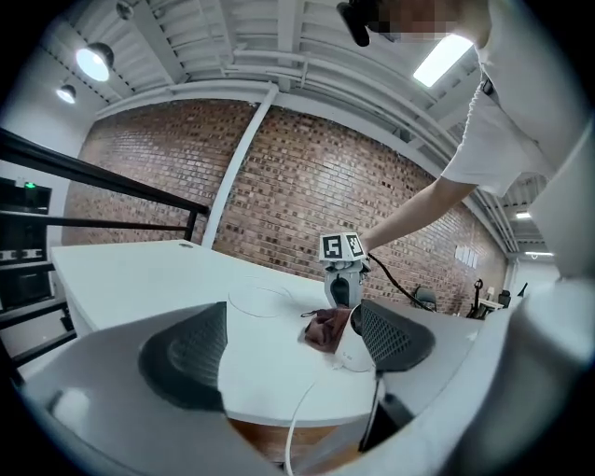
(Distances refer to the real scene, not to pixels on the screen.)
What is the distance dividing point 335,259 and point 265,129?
161.6cm

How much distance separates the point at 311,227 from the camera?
4.400 feet

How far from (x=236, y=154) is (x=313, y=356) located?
1.436 meters

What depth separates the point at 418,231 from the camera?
4.773 feet

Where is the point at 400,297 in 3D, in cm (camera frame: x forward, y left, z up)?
(144.8, -126.9, -73.7)

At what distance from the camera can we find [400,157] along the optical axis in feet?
4.642

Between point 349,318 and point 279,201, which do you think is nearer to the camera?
point 349,318

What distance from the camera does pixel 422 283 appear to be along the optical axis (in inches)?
58.30

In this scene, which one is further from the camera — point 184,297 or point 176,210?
point 176,210

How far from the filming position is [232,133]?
4.066 feet

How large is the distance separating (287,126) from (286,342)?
5.808ft

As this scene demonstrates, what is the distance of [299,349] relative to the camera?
0.214 m

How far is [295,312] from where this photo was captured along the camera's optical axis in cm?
34.4

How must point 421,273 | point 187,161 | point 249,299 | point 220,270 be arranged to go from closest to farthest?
point 249,299 → point 220,270 → point 187,161 → point 421,273

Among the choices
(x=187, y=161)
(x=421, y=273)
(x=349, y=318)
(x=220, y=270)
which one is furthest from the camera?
(x=421, y=273)

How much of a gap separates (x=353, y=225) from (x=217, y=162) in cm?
155.2

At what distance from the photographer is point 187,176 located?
1206 millimetres

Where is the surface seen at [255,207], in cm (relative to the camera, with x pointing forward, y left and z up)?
(128.7, 39.3, 28.8)

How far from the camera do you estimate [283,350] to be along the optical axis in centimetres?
20.1

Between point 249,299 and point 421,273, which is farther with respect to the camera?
point 421,273

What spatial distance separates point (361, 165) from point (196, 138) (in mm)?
1905

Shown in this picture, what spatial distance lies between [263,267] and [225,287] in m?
0.301

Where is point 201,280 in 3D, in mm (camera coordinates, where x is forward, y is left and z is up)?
(331, 259, -117)
